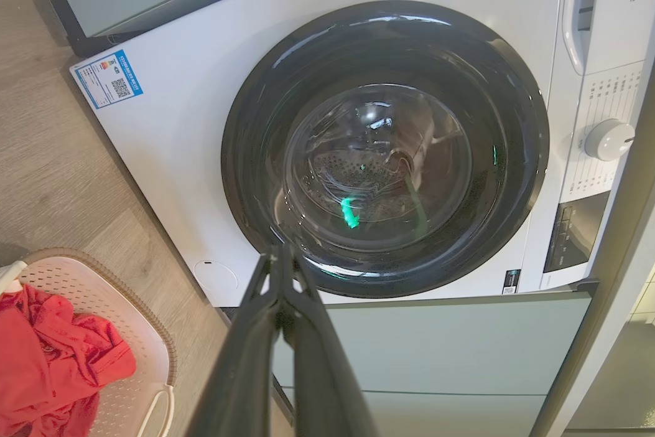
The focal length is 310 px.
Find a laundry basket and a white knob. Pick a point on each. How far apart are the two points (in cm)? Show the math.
Laundry basket: at (59, 269), depth ≈ 37.7 cm
White knob: at (609, 140), depth ≈ 38.1 cm
Gap in the image plane ≈ 73.4 cm
Depth gap = 38.1 - 37.7 = 0.4 cm
Distance = √(gap in the image plane² + depth gap²) = √(73.4² + 0.4²) = 73.4 cm
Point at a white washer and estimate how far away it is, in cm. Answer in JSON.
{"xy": [466, 213], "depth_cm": 49.3}
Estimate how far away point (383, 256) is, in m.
0.568
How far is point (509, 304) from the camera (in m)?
0.614
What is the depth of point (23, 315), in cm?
36.7
